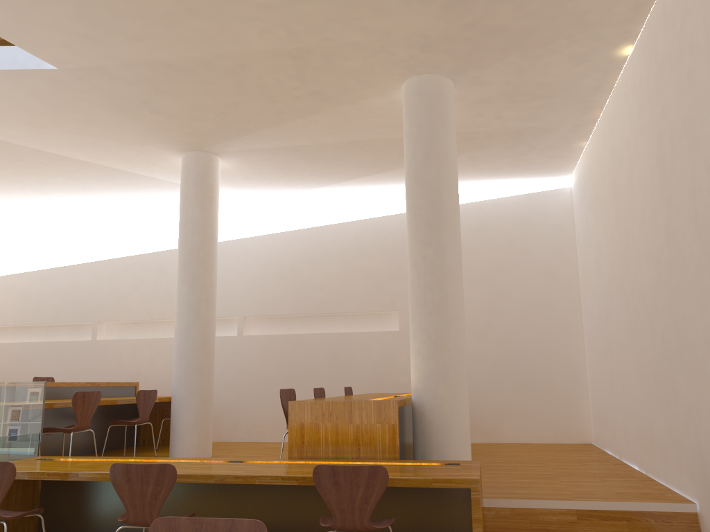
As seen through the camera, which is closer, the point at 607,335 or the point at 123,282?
the point at 607,335

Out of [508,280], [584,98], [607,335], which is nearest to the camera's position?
[584,98]

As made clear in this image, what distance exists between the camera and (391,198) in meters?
8.32

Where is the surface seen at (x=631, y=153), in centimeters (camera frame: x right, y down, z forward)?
(212, -86, 471)

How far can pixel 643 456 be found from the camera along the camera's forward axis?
4862 mm

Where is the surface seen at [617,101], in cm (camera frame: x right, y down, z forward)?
(217, -136, 509)

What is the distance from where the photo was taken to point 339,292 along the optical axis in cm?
811

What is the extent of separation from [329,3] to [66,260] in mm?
6798

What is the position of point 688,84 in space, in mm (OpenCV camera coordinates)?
(1855, -1010, 3424)

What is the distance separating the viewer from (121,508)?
4296 mm

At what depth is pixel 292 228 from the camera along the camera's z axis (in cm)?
853

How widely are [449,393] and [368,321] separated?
3.75m

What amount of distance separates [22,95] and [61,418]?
3.21 meters

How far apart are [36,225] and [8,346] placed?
6.06 feet

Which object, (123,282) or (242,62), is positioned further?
(123,282)

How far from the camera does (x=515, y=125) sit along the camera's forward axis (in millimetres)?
5996

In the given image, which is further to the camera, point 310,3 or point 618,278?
point 618,278

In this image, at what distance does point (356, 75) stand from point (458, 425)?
286 cm

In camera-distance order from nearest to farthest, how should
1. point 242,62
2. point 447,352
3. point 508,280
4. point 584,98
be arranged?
point 447,352
point 242,62
point 584,98
point 508,280

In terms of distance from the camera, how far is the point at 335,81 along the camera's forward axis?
5.12 m

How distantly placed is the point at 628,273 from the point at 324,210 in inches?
175

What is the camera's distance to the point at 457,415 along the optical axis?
4458 millimetres

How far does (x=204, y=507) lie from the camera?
4.18 m
